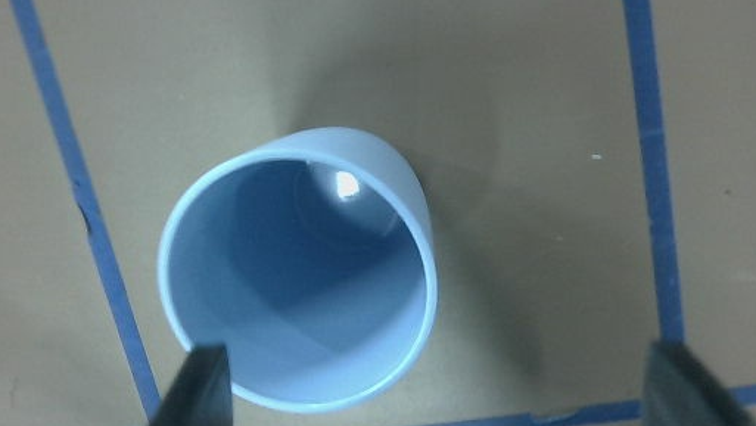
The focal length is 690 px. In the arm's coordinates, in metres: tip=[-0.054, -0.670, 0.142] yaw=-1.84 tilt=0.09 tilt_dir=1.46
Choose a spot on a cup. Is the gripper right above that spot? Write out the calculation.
Cup: pixel (296, 263)
Spot straight below the gripper: (440, 311)
Offset right in the picture ≈ -0.060 m
Offset up in the picture ≈ -0.013 m (measured in the arm's xy plane; from this camera angle, the point appears above the landing spot)
Picture right, in the arm's axes = (cos(yaw), sin(yaw)) = (cos(-1.84), sin(-1.84)) = (-0.266, -0.964)
Picture up, in the arm's axes = (-sin(yaw), cos(yaw)) = (0.964, -0.266)
Move = offset right × picture right + offset up × picture up = -0.060 × (-0.266, -0.964) + (-0.013) × (0.964, -0.266) = (0.003, 0.061) m
Goal = tip + move = (-0.054, -0.670) + (0.003, 0.061) = (-0.051, -0.609) m
Length of the move = √(0.003² + 0.061²) = 0.061 m
Lined up (within 0.02 m)? 0.061 ≥ 0.02, so no
